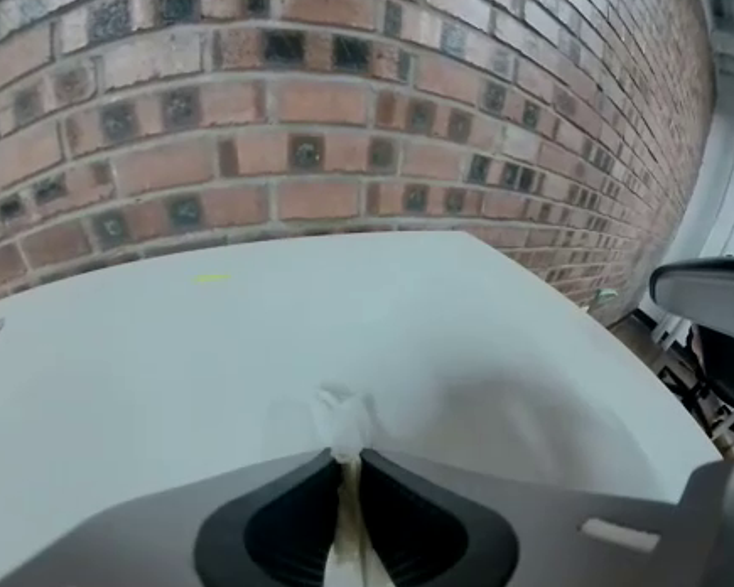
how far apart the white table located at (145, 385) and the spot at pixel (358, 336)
Approximately 154 mm
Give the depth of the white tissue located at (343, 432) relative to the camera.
Approximately 128 mm
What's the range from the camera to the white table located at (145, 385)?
Approximately 123 mm
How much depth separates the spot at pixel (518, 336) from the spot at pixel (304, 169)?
Approximately 89 mm
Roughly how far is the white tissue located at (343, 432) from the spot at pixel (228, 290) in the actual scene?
Approximately 168 mm
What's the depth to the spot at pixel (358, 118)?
Approximately 291 mm
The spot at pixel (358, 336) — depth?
Approximately 189 mm
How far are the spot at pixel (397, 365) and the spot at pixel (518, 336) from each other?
Approximately 124 mm
